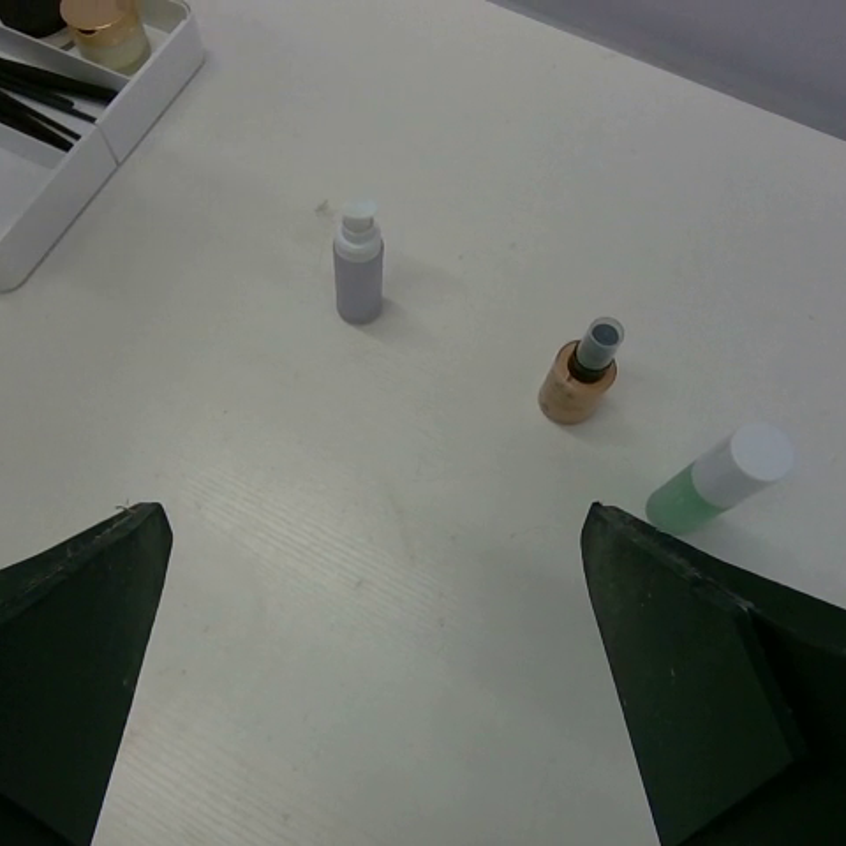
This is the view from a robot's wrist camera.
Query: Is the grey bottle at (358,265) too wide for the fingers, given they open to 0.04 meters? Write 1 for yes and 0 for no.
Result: 0
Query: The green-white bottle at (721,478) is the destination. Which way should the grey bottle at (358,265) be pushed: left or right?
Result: right
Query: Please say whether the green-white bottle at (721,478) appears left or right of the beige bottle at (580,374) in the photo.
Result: right
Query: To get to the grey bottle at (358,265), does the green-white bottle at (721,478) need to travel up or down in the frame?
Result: up
